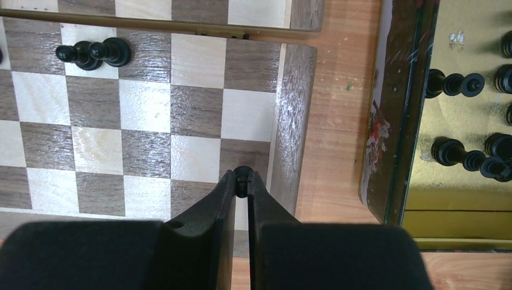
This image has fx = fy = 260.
### How far does the black pawn at [111, 51] sit from the checkered wooden chessboard at [125, 138]?
A: 96 mm
B: 179 mm
C: 51 mm
D: 334 mm
C

### gripper aperture needed for the black pawn at [111, 51]?
A: 43 mm
B: 10 mm
C: 20 mm
C

### closest to cam between the black pawn at [111, 51] and the checkered wooden chessboard at [125, 138]?
A: the checkered wooden chessboard
B: the black pawn
B

